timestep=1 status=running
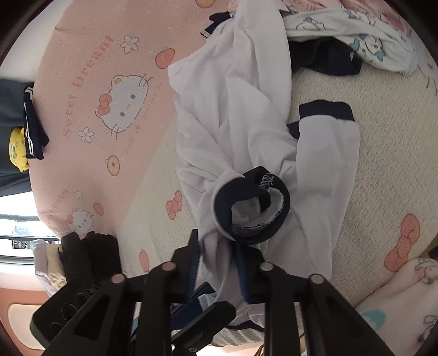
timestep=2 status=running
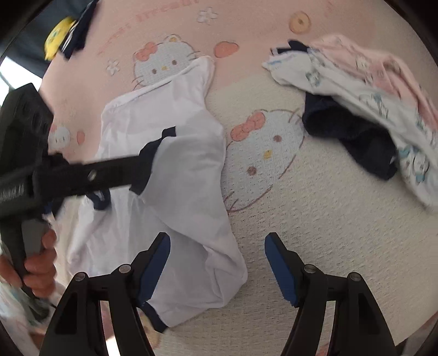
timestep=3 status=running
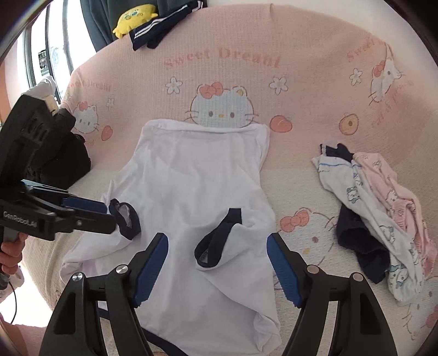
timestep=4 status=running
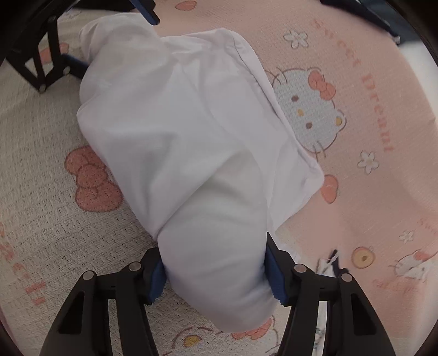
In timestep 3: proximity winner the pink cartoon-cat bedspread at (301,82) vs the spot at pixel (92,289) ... The spot at pixel (92,289).
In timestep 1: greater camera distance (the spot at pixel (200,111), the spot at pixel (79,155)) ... The spot at pixel (79,155).
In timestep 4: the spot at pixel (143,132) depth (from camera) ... 7.8 cm.
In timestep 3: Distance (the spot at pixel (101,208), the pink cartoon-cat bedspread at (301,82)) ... 55.7 cm.
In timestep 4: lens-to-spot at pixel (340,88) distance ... 23.3 cm.
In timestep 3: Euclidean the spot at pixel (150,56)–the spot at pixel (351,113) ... 66.6 cm.
